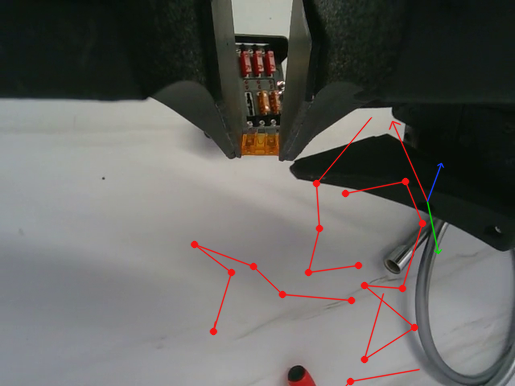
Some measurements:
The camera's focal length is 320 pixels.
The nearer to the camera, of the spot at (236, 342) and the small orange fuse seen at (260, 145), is the small orange fuse seen at (260, 145).
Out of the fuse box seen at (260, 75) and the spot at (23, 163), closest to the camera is the spot at (23, 163).
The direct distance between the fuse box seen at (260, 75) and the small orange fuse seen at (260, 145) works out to 0.164 m.
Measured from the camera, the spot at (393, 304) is 0.383 m away.
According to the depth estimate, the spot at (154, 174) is 0.275 m from the camera.
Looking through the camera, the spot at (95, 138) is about 0.257 m away.
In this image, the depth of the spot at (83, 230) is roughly 0.251 m.
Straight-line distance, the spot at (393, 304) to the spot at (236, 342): 0.204 m.
